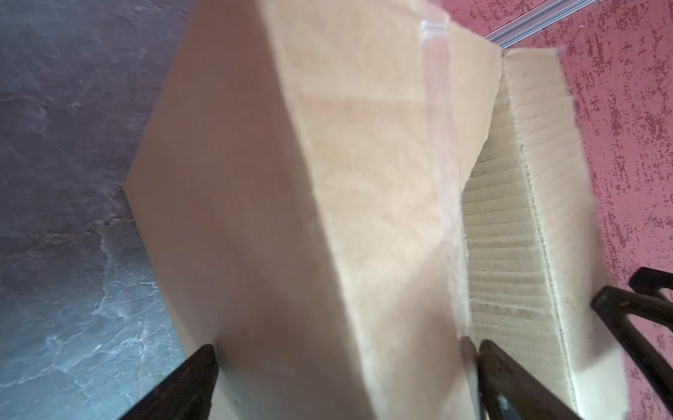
Input: Range to the surface at x=63, y=327? Write numbers in words.
Output: thirteen centimetres
Input: Which has more distance from the camera: the surface at x=588, y=42 or the surface at x=40, y=61?
Output: the surface at x=588, y=42
Input: Estimate the real-world distance between the surface at x=40, y=61 and the surface at x=63, y=327. Write numbers in words.
Output: twelve centimetres
Input: What's the distance between the surface at x=521, y=404 and the surface at x=588, y=42? Write numbers in words.
Output: seventy-two centimetres
Input: Does the gap between the lens and the surface at x=41, y=259 exceed 5.7 centimetres? Answer yes or no.
Output: yes
Input: distance camera the surface at x=622, y=214
Write numbers in words.
Output: forty-seven centimetres
Input: what depth is the surface at x=521, y=404 at
Write numbers in words.
Output: seven centimetres
